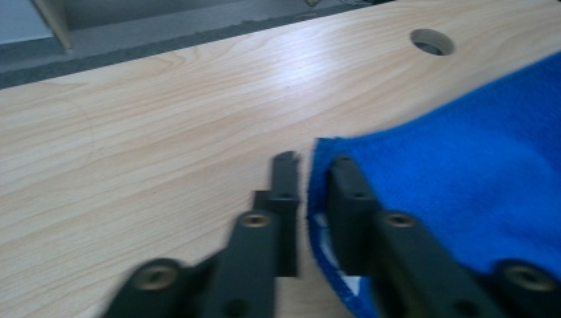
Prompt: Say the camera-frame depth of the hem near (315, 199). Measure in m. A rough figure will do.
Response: 0.10 m

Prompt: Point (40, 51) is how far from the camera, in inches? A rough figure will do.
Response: 43 in

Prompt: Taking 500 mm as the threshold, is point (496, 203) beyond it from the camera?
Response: no

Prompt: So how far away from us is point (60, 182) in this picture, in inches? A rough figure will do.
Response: 7 in

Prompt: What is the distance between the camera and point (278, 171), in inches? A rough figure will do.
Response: 4 in

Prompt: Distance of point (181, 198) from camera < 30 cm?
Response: yes

